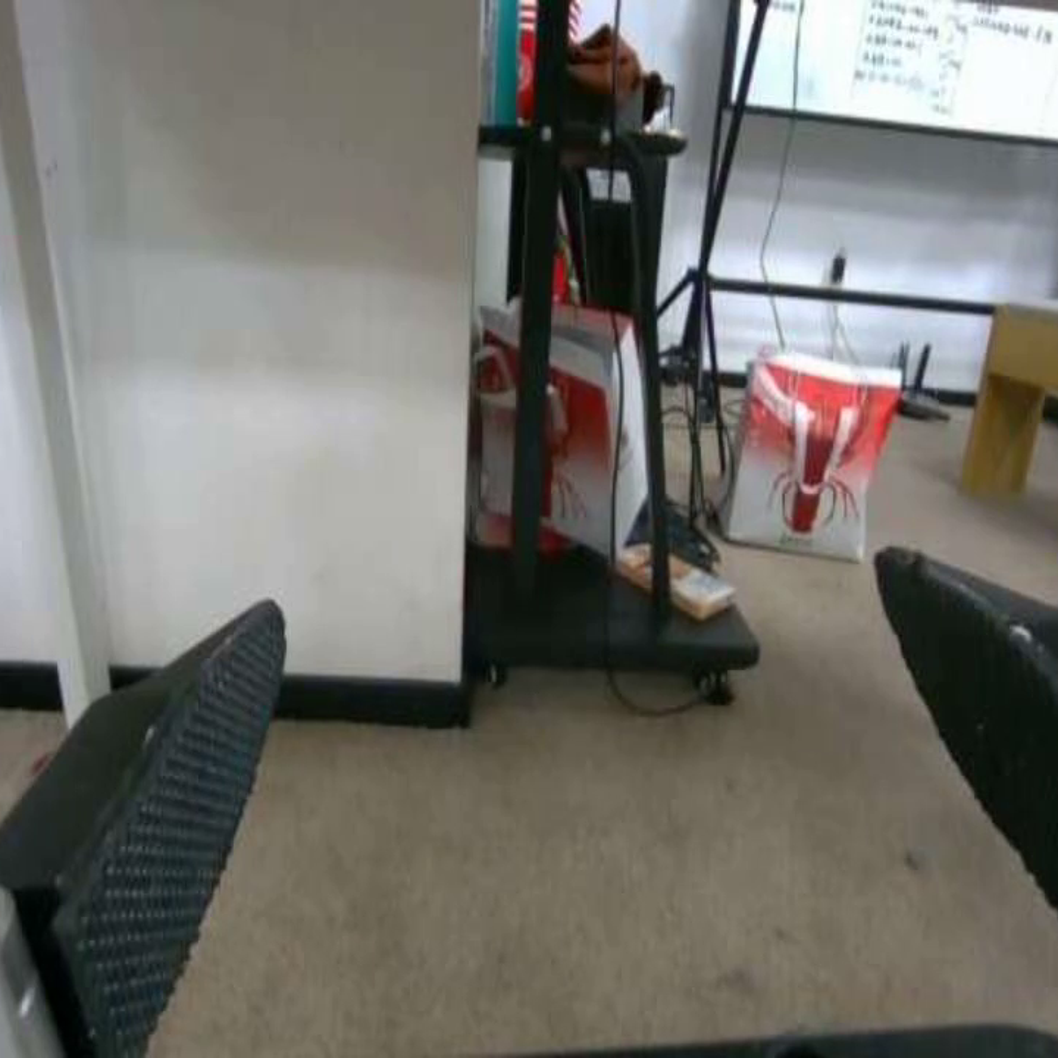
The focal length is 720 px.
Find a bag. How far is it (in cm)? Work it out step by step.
Location: (817, 416)
Edges: (740, 440), (873, 467)
Size in pixels = √((873 - 740)² + (467 - 440)²) = 136 px
True size ≈ 25.9 cm
Depth = focal length · true size / size in pixels = 720 · 25.9 / 136 = 137.1 cm
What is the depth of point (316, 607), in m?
0.878
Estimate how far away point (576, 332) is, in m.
1.001
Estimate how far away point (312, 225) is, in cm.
75.7
